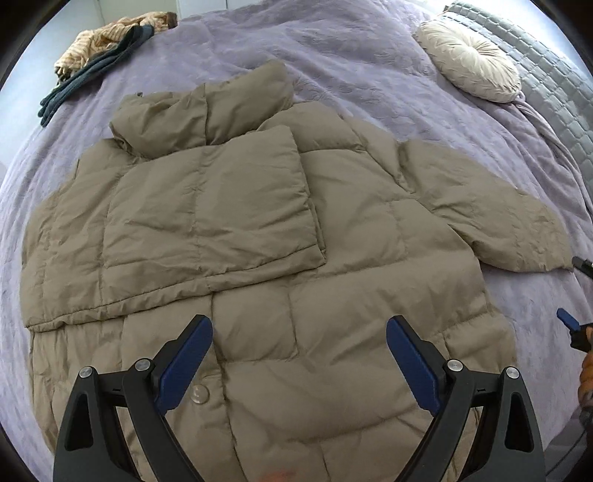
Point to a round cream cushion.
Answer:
(471,62)

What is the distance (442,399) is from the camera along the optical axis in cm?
5.4

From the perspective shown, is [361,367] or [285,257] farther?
[285,257]

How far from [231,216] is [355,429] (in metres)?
0.180

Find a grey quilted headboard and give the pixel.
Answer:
[556,85]

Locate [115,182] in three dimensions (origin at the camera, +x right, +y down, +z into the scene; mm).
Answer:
(-189, -73, 174)

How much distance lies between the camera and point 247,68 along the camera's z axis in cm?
32.0

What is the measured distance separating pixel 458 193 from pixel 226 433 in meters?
0.304

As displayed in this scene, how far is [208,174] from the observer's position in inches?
7.13

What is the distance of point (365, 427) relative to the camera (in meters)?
0.120

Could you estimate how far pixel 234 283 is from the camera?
0.162 metres

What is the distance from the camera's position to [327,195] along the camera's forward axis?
0.643 feet

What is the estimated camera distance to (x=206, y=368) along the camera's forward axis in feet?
0.449

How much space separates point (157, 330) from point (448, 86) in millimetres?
791

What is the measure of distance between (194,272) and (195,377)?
0.254 ft

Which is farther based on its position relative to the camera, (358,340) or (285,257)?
(285,257)

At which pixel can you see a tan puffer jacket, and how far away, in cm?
(259, 237), 16.8 cm

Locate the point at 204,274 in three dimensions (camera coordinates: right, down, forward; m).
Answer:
(-0.069, 0.016, 0.160)

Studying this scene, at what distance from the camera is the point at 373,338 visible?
0.150 m

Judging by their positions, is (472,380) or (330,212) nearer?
(472,380)

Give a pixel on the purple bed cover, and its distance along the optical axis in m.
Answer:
[355, 62], 0.367 m
